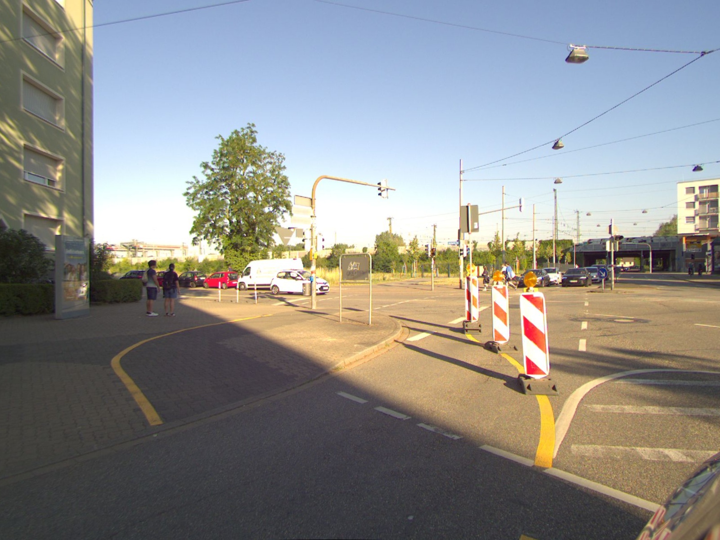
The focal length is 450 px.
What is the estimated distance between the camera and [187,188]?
4433cm

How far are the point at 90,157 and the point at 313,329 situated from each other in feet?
67.8

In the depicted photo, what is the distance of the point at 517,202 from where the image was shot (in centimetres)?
3114

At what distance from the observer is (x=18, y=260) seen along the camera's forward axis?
1398 cm

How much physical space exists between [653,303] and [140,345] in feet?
52.7

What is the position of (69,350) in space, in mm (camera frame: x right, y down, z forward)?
(-5204, 1387, 7710)

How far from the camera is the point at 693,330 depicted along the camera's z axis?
10.0m

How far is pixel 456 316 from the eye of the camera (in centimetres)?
1394

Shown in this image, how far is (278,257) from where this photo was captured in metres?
35.5

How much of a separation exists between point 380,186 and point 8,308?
16381mm

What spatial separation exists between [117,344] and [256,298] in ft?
51.5

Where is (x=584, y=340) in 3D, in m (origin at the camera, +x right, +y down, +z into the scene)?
(4.43, 1.35, 9.15)

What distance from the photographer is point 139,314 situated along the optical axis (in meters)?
13.8

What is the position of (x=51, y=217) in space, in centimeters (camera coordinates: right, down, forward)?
(-1482, -241, 2054)

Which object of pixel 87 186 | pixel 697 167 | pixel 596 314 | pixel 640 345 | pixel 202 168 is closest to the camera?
pixel 640 345

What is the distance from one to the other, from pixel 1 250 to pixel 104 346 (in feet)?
29.7

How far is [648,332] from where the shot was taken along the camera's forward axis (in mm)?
10014

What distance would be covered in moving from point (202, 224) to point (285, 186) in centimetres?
929

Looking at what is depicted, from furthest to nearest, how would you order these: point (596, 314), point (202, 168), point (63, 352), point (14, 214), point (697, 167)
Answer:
point (202, 168)
point (697, 167)
point (14, 214)
point (596, 314)
point (63, 352)

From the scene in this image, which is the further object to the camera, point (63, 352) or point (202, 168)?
point (202, 168)

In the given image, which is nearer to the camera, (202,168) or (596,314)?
(596,314)

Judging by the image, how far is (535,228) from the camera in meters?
68.5

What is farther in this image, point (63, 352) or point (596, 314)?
point (596, 314)
